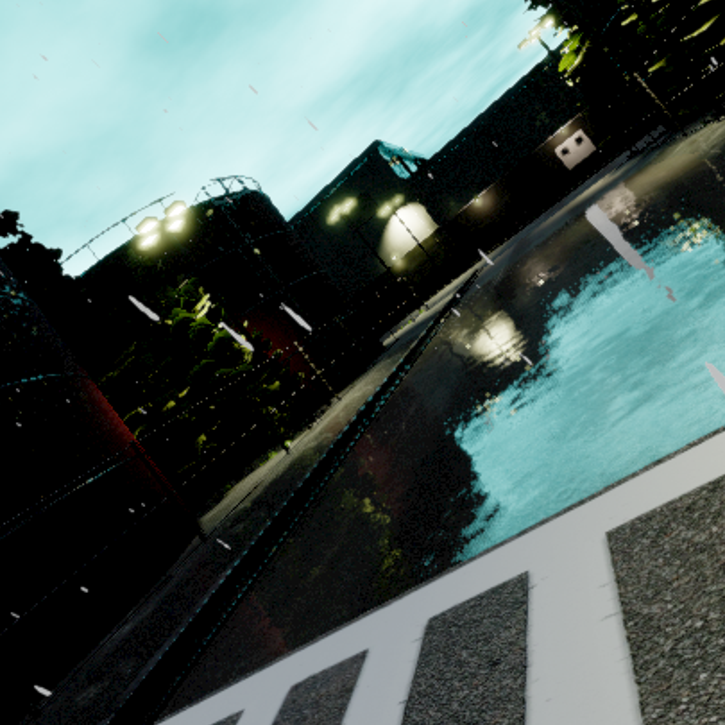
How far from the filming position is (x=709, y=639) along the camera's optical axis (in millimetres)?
2559

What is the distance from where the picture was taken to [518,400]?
739cm

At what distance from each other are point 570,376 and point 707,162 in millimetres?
10396

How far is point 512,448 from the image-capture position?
6041 mm

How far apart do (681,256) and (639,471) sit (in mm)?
5222

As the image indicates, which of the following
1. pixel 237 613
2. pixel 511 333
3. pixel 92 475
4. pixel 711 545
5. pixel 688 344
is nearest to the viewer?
pixel 711 545

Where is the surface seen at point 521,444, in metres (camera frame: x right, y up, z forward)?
(1.60, -0.81, 5.96)

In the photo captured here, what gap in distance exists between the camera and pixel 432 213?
57028 millimetres

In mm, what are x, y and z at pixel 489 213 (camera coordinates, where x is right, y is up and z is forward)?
(13183, 15613, 59333)

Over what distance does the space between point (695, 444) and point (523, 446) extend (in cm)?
211

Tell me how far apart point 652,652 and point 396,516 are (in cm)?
410

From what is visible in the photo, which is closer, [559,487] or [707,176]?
[559,487]

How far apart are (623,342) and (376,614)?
399 cm

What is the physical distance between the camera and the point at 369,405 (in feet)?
50.5

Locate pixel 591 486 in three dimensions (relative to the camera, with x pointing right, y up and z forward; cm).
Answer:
(164, -87, 431)

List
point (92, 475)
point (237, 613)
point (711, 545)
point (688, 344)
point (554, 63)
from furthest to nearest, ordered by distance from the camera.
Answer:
point (554, 63)
point (92, 475)
point (237, 613)
point (688, 344)
point (711, 545)

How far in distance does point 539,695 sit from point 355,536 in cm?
428

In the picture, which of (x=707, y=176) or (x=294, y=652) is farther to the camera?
(x=707, y=176)

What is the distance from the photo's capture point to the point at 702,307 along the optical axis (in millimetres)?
5870

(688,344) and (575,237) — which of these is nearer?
(688,344)

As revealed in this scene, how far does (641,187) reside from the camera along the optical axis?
61.2 ft

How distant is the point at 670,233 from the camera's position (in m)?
9.78

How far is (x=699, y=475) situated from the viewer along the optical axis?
356 cm
